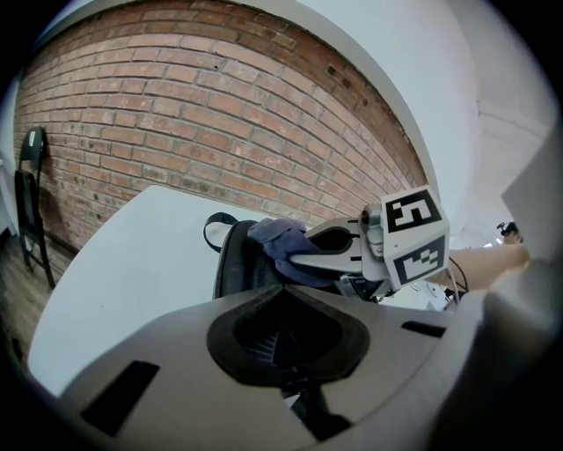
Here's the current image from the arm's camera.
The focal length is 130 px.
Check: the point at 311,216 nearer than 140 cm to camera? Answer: yep
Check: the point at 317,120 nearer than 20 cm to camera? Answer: nope
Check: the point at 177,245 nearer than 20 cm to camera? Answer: nope
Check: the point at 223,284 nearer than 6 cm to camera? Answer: nope
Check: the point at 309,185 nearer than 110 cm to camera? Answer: yep
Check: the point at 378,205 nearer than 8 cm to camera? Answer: nope
